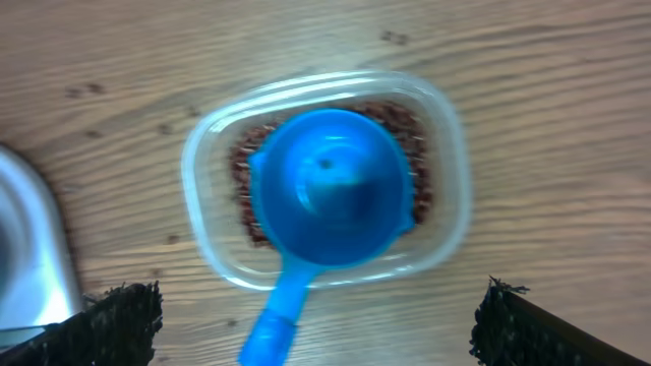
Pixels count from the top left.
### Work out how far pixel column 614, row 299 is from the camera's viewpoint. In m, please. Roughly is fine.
0.26

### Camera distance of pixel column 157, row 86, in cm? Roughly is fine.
25

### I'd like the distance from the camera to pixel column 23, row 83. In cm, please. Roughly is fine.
26

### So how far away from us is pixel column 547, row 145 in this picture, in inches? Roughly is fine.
10

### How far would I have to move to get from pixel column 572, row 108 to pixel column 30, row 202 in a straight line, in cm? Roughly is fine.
41

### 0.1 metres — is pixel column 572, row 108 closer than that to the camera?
nope

